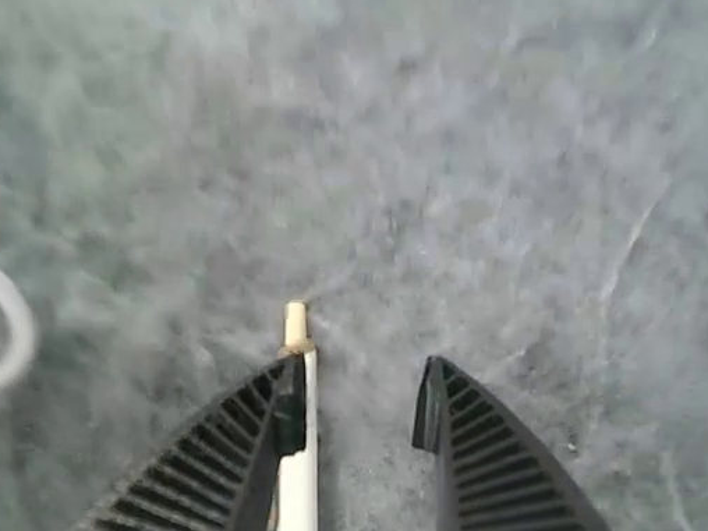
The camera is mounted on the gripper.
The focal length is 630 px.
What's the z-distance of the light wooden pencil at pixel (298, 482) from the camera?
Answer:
161 mm, roughly.
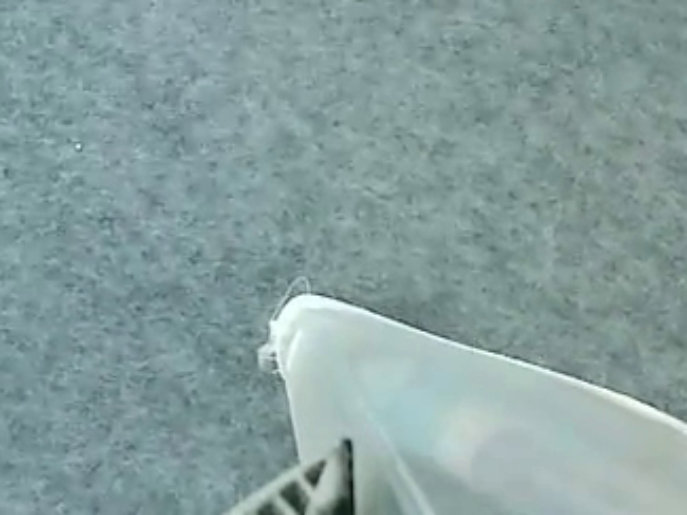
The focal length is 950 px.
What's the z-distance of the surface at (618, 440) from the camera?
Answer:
270 mm, roughly.
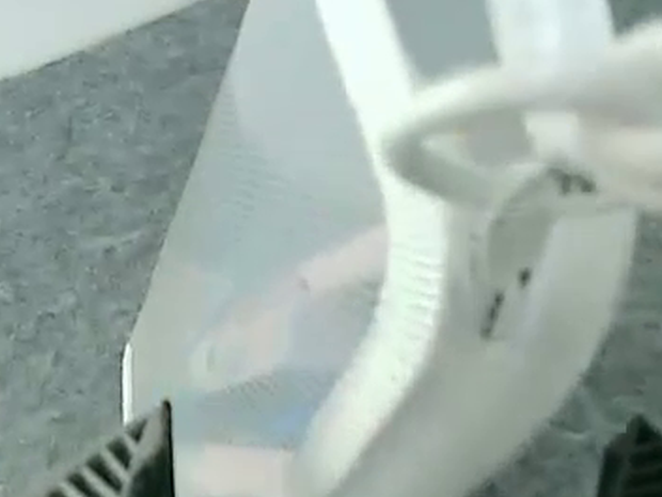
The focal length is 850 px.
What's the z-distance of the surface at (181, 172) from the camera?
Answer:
324 mm, roughly.
